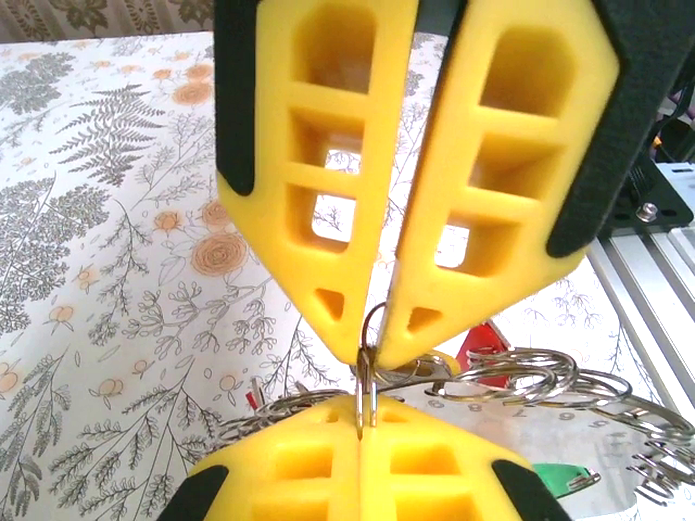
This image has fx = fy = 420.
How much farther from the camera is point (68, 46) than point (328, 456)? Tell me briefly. It's 0.423 m farther away.
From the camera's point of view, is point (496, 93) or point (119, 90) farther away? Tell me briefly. Point (119, 90).
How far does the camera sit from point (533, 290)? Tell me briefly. It's about 0.065 m away.
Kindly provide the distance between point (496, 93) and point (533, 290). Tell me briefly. Looks like 0.032 m.
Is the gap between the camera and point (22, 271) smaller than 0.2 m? No.
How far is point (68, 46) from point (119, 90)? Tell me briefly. 0.135 m
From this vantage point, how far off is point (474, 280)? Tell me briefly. Maybe 0.065 m.
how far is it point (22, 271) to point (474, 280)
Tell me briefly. It's about 0.339 m.
